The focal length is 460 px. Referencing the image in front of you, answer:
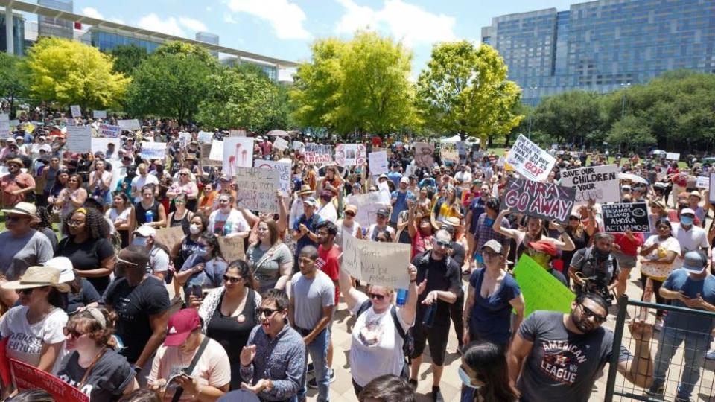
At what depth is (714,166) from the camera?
26.7 m

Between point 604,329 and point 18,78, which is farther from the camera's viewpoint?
point 18,78

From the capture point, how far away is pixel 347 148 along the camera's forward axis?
48.2 ft

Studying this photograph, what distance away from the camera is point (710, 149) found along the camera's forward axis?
196 ft

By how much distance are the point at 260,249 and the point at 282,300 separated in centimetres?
208

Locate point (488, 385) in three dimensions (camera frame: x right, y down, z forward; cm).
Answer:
(79, 110, 277)

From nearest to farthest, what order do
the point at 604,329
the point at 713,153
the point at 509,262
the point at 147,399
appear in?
the point at 147,399
the point at 604,329
the point at 509,262
the point at 713,153

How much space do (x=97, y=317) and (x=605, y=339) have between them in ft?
11.6

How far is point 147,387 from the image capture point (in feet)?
10.2

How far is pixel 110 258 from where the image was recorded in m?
4.94

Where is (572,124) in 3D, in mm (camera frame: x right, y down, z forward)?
(35421, -12585, 76438)

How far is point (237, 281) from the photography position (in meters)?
3.87

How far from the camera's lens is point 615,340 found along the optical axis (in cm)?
350

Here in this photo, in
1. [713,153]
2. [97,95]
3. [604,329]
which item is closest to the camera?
[604,329]

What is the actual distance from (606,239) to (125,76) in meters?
67.5

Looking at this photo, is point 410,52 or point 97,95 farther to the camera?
point 97,95

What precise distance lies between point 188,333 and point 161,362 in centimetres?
34

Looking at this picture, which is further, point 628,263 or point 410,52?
point 410,52

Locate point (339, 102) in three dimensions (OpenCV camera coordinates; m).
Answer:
(-1.35, -7.28, 34.19)

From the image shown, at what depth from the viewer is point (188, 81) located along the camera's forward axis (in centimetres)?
4256

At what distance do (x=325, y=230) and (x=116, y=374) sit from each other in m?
2.92

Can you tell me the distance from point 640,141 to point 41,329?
71100mm

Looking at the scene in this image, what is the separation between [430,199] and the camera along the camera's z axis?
10141mm
